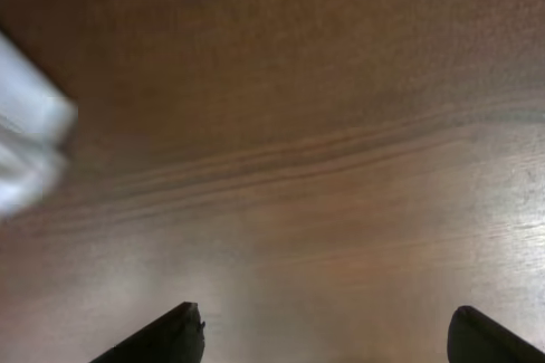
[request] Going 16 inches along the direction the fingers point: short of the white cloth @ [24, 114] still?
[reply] no
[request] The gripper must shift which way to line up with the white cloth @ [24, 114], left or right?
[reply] Going by the photo, left.
